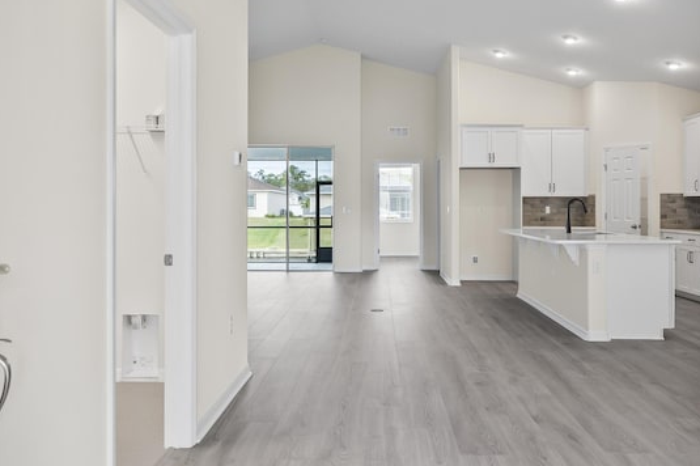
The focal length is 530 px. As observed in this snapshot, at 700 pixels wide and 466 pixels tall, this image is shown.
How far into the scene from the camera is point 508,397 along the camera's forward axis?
131 inches

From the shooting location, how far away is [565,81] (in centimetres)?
840

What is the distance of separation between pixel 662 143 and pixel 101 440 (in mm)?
7830

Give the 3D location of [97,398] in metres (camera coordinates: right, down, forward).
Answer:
(-0.82, 0.54, 1.77)

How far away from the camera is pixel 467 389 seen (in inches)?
138

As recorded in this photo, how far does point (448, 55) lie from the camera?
329 inches

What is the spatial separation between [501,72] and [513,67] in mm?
313

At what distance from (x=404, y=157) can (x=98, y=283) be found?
29.2ft

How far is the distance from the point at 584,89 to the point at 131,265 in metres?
7.56

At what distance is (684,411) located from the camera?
3039 millimetres

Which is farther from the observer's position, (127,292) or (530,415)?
(127,292)

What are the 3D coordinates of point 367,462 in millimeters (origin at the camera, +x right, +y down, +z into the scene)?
(82, 1077, 2514)

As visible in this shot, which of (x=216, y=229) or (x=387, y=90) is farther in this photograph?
(x=387, y=90)

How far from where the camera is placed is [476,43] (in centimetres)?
763

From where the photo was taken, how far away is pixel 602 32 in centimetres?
608

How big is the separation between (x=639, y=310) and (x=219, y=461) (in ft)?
12.9

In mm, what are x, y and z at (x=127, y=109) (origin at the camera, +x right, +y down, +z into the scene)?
(-1535, -857, 3722)

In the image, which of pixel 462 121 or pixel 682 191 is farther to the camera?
pixel 462 121

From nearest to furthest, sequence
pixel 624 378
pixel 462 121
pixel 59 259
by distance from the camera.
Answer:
pixel 59 259 < pixel 624 378 < pixel 462 121

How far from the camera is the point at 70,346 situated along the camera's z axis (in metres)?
1.62

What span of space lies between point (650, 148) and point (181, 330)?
7071mm

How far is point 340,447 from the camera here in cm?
269

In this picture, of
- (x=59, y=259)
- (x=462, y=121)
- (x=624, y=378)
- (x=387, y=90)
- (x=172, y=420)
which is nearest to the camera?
(x=59, y=259)
